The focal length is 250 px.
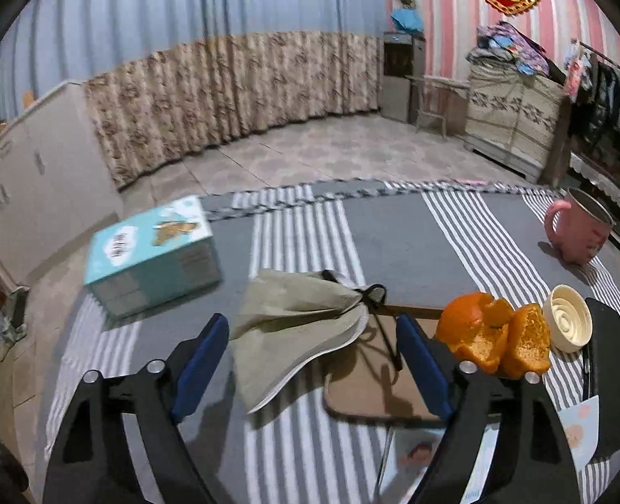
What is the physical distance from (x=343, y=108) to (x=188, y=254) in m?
2.670

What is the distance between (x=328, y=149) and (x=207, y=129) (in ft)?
3.273

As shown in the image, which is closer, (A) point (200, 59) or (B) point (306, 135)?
(A) point (200, 59)

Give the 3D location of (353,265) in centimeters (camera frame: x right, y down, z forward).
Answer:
(3.4, 1.0, 19.2)

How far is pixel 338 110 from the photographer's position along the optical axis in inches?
91.02

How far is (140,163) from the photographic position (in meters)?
1.541

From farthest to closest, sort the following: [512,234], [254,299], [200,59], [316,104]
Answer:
[316,104] → [200,59] → [512,234] → [254,299]

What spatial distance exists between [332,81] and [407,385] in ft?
8.688

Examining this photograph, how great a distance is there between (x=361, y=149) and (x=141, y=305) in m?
1.736

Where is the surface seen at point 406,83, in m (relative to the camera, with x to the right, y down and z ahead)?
(0.965, -1.687, 1.970)

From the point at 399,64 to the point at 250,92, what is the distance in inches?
60.51

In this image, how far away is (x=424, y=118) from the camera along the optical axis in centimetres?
209.0

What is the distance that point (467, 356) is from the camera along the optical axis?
96 mm

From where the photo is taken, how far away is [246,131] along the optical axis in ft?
6.422

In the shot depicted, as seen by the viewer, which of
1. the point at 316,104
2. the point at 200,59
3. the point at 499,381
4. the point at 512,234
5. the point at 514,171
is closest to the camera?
the point at 499,381

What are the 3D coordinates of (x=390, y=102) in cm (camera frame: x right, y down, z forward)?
(85.8, -160.0, 225.6)

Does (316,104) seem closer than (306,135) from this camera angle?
No

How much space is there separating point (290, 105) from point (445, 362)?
8.000 ft

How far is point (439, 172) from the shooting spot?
1363 mm

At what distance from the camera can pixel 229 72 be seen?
5.051 feet

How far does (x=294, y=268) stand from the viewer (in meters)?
0.194

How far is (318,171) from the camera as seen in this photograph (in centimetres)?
139.2

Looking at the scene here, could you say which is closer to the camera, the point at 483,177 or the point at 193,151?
the point at 483,177
